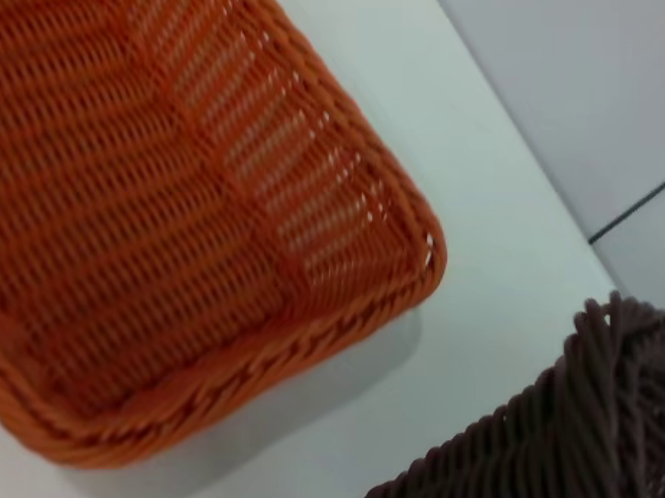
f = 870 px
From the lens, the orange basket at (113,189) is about 42.0 cm away.
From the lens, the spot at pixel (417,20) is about 58.4 cm away.
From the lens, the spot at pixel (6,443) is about 36.1 cm away.
